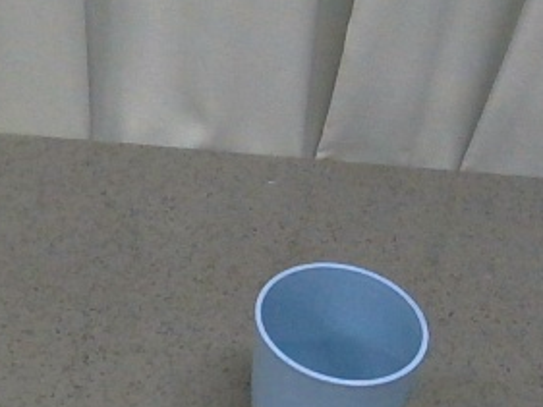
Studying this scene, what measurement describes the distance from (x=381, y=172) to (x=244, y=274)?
194mm

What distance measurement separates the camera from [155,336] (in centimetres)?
47.6

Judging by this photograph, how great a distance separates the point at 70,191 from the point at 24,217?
4.7 centimetres

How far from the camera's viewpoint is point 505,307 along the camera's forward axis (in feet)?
1.793

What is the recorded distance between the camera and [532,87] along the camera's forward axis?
25.63 inches

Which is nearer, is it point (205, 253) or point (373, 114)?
point (205, 253)

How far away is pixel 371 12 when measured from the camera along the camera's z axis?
61.0 cm

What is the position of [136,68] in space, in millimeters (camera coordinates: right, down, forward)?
(-115, -115, 647)

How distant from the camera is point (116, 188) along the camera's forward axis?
61.0cm

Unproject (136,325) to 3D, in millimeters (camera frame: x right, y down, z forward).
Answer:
(-86, 77, 484)

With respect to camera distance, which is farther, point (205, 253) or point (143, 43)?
point (143, 43)

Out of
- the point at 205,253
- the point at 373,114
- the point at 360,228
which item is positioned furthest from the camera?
the point at 373,114

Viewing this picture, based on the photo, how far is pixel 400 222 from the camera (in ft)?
2.017

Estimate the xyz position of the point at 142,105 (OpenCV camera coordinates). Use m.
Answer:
(-0.114, -0.086, 0.667)

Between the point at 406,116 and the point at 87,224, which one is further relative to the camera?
the point at 406,116

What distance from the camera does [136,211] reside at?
0.588 meters

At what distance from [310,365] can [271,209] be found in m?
0.209

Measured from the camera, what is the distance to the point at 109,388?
43.7 cm

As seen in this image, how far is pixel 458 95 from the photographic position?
0.669 meters

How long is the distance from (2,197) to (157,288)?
0.160 m

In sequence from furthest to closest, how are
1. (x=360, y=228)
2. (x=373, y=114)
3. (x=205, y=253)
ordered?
1. (x=373, y=114)
2. (x=360, y=228)
3. (x=205, y=253)

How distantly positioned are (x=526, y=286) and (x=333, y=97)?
0.216m

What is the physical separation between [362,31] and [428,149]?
13.5 centimetres
